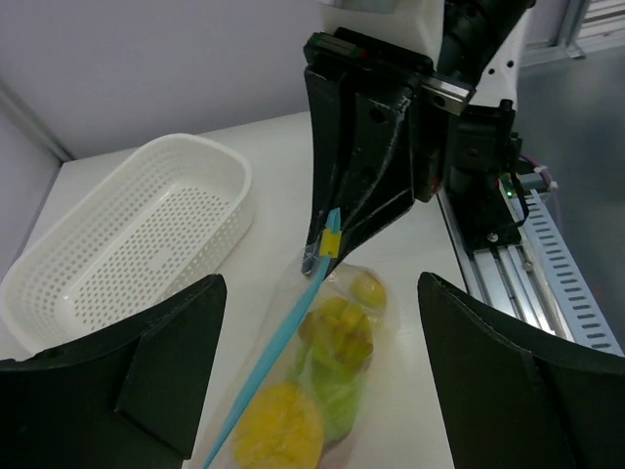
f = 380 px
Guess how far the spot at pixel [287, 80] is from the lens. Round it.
~71 cm

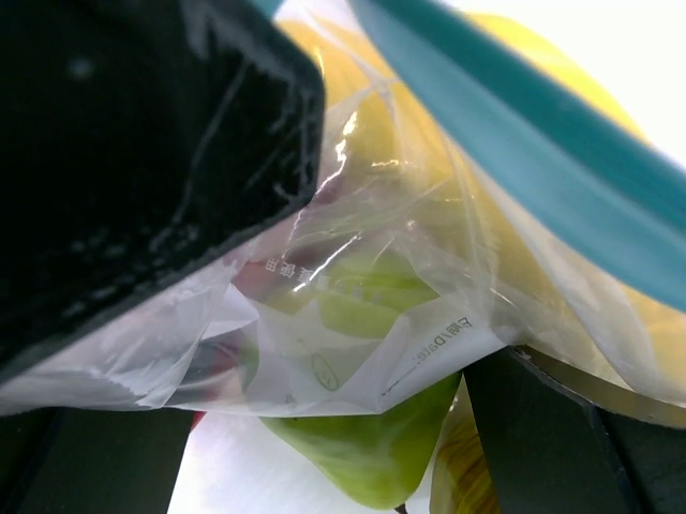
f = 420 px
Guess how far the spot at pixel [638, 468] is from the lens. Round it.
~6 cm

